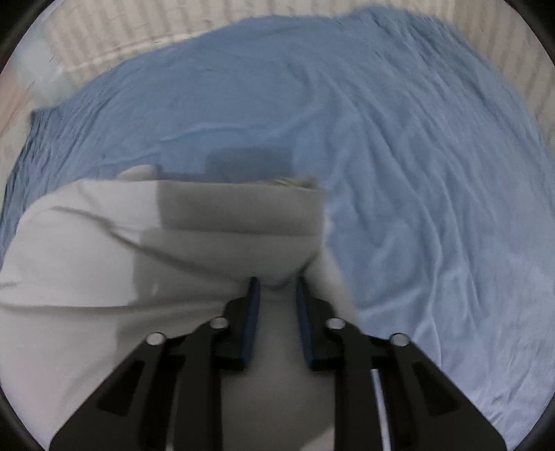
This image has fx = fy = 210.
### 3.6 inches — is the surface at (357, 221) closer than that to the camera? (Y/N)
N

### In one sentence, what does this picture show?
A pair of black gripper fingers is positioned over a wrinkled white cloth lying on blue fabric.

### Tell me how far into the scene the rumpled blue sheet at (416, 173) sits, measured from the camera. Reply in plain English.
8.0 inches from the camera.

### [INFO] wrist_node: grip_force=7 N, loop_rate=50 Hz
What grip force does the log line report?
The log line reports a grip force of 7 N.

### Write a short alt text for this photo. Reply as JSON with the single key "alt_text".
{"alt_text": "Two black gripper fingers reaching over a crumpled white cloth that lies on a blue fabric surface"}

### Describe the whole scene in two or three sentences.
A smooth, slightly shiny white cloth lies in folds on top of a wrinkled blue fabric. Two black gripper fingers with round fasteners come in from the bottom of the view and point at the white cloth. A bit of a pale surface shows in the upper corners beyond the blue fabric.

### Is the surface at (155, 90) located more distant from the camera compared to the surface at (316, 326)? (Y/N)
Y

